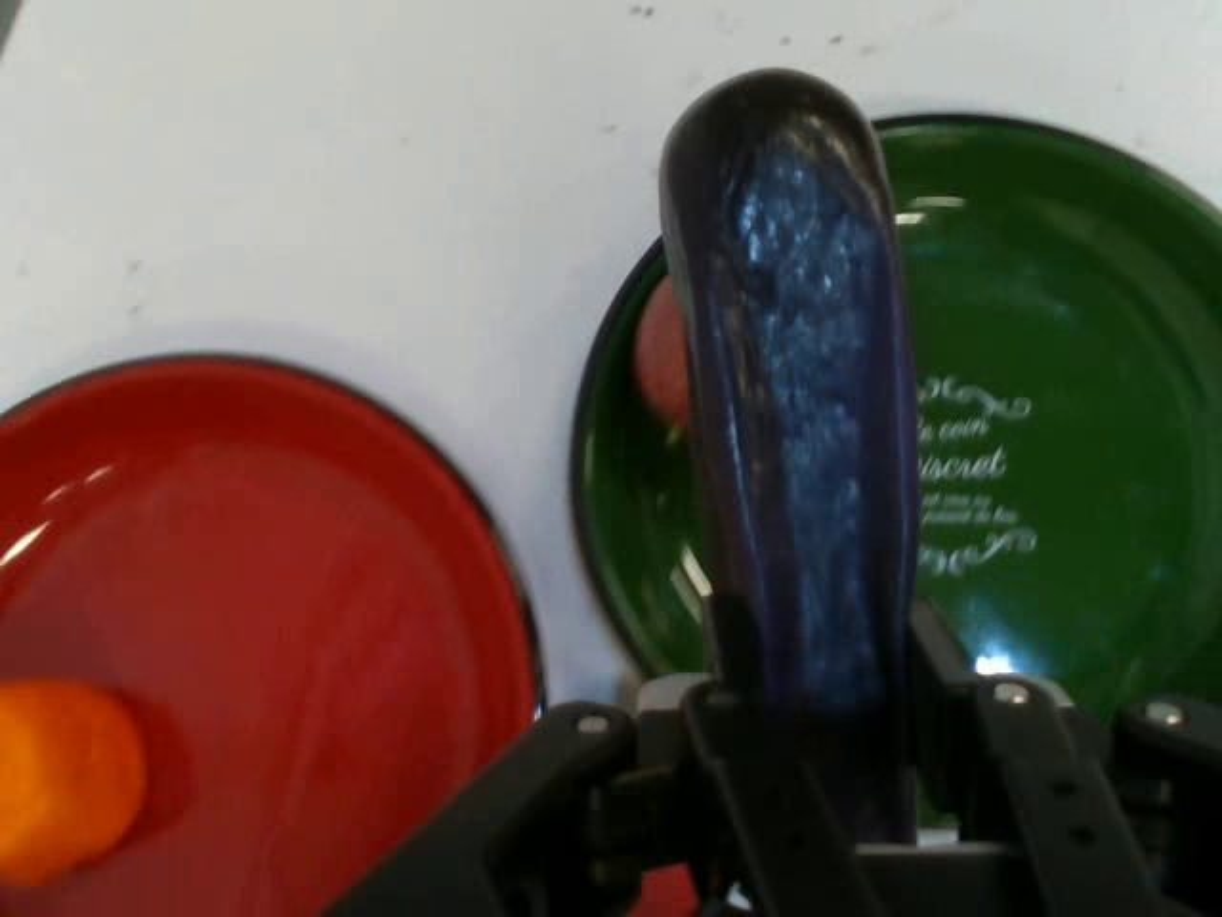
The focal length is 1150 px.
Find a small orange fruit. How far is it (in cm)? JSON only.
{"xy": [63, 780], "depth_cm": 35.7}
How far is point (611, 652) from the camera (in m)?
0.378
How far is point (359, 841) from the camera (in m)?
0.373
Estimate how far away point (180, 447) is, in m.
0.410
